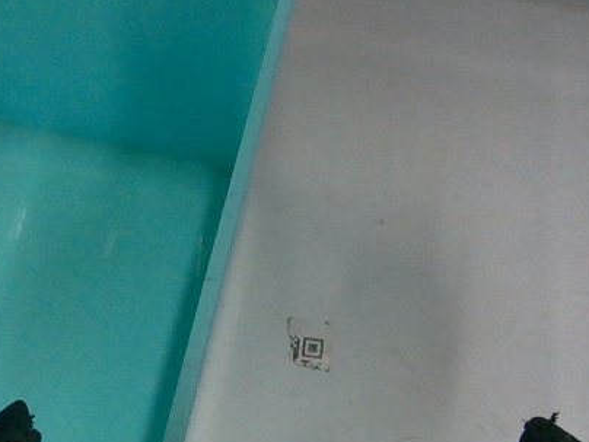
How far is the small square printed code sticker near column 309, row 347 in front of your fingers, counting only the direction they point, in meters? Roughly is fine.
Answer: Along the gripper's pointing direction, the small square printed code sticker near column 309, row 347 lies ahead of the fingertips by 0.10 m.
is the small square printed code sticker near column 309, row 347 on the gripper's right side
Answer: Yes.
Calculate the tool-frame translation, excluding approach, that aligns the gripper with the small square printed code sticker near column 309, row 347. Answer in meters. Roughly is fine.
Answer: The sideways and vertical offset from the gripper's axis to the small square printed code sticker near column 309, row 347 is 0.02 m right and 0.06 m down.
